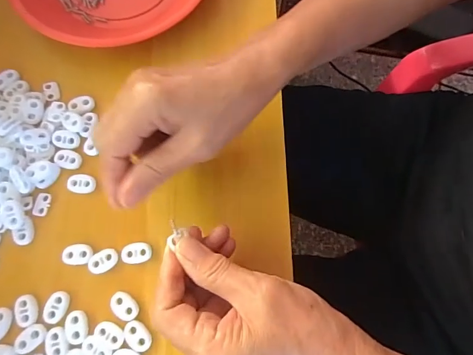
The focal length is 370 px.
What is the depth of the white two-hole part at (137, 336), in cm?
27.3
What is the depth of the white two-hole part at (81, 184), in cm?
30.6
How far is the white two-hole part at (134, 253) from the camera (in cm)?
29.1
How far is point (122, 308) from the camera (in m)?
0.278
